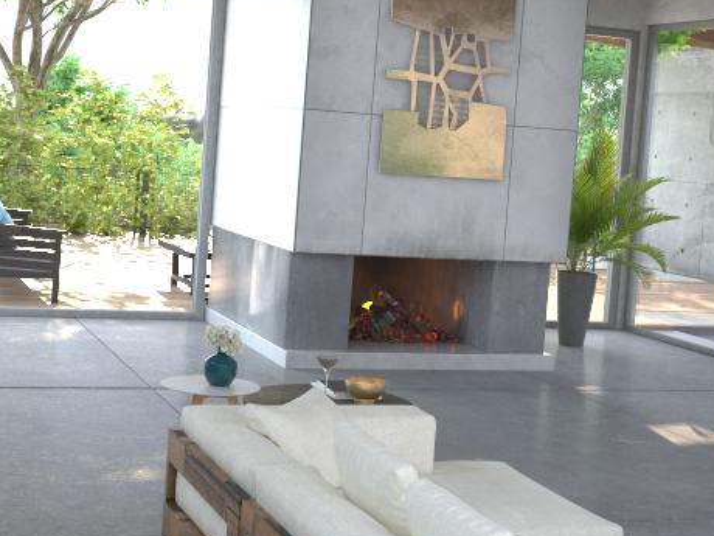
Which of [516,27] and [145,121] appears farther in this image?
[145,121]

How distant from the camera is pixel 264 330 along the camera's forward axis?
9.65 meters

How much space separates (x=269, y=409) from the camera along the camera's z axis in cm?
481

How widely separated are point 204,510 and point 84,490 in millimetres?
1217

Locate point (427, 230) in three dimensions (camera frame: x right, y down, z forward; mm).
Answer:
(481, -256, 9375)

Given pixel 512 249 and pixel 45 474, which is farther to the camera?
pixel 512 249

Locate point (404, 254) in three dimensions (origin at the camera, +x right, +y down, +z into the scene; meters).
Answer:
(0.32, -0.10, 9.33)

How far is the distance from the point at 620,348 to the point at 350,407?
6301 mm

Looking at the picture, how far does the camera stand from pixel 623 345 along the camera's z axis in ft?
37.4

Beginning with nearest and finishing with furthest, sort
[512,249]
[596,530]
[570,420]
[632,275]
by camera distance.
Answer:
[596,530] < [570,420] < [512,249] < [632,275]

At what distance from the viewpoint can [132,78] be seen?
421 inches

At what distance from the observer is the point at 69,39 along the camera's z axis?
1048 cm

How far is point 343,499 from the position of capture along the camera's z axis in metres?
3.95

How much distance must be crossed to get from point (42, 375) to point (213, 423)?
3641 mm

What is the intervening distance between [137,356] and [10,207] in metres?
2.06

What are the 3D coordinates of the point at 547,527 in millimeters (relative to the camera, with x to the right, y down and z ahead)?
(648, 882, 4734)

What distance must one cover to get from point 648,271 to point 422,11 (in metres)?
3.14

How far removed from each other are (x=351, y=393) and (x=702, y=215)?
6381mm

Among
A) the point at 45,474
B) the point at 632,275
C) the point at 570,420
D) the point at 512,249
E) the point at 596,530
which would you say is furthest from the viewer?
the point at 632,275

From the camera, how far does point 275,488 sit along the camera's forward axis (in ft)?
13.5

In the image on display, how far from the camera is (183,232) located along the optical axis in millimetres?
10972

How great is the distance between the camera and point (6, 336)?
9562mm

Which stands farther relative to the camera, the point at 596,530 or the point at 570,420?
the point at 570,420
